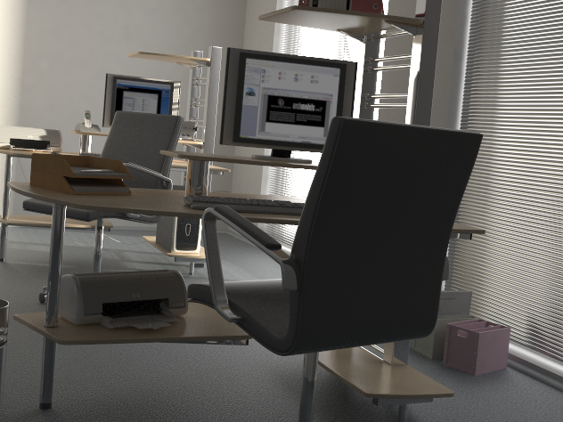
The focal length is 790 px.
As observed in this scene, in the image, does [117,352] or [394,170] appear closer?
[394,170]

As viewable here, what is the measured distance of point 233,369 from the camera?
3334 mm

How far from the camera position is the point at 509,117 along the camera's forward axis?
12.8 ft

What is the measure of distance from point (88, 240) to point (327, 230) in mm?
4912

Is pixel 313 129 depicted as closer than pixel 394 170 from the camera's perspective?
No

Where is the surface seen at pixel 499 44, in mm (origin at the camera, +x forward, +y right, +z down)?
(3987, 1123, -857)

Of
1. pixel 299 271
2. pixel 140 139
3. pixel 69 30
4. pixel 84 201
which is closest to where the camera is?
pixel 299 271

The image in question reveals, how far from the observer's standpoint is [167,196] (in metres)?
2.91

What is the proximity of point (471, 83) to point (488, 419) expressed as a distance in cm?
196

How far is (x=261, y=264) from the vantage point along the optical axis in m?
6.00

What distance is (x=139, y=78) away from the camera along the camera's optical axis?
561cm

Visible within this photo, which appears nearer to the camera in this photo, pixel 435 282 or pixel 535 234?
pixel 435 282

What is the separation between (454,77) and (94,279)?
2.37 m

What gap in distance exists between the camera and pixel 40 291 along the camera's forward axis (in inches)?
178

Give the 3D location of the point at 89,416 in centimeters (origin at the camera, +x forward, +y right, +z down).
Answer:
(271, -64, 68)

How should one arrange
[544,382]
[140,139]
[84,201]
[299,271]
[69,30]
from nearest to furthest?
[299,271] < [84,201] < [544,382] < [140,139] < [69,30]

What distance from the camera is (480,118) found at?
4.13m

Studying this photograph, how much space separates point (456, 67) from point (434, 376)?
1745 millimetres

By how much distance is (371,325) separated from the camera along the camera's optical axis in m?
2.04

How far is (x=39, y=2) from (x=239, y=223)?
5.49 m

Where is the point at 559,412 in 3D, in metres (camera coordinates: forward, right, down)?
(3.08, 1.10, 0.79)

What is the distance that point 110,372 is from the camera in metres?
3.19

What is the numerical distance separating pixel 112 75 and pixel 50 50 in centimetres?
163
